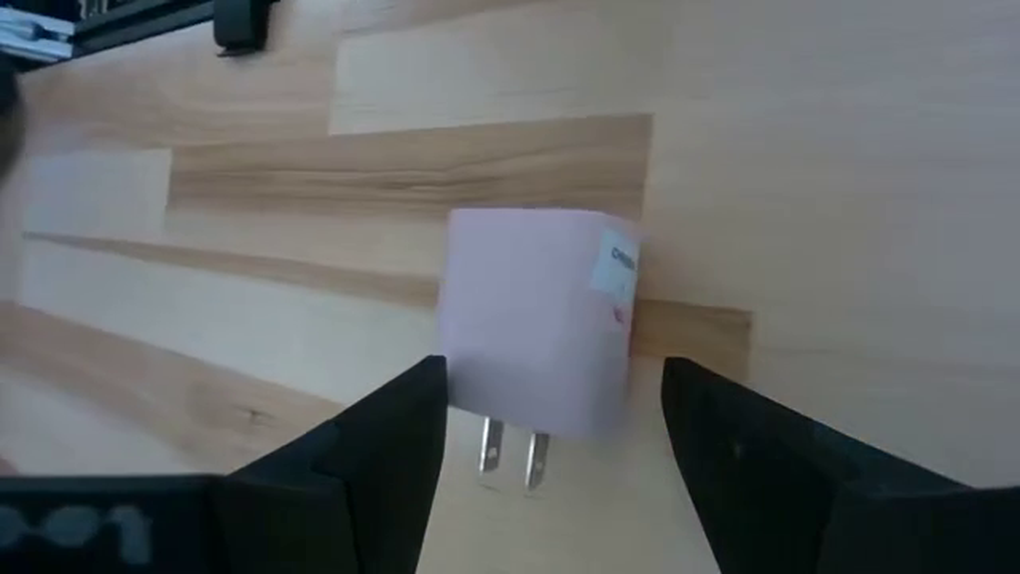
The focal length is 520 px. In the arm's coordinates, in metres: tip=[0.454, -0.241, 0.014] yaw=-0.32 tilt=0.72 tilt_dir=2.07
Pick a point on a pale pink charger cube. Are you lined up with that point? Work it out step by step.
Pale pink charger cube: pixel (534, 334)
Going straight down, the gripper lands at: (561, 382)
Offset right in the picture ~ 0.000 m
Offset up in the picture ~ 0.009 m
Picture right, in the arm's axes = (cos(yaw), sin(yaw)) = (cos(-0.32), sin(-0.32)) = (0.949, -0.315)
Picture up, in the arm's axes = (-sin(yaw), cos(yaw)) = (0.315, 0.949)
Move = offset right * picture right + offset up * picture up = 0.000 * (0.949, -0.315) + 0.009 * (0.315, 0.949) = (0.003, 0.009) m
Target = tip + move = (0.454, -0.241) + (0.003, 0.009) = (0.457, -0.232) m
Length of the move = sqrt(0.003**2 + 0.009**2) = 0.009 m
Lined up (within 0.02 m)? 0.009 < 0.02, so yes
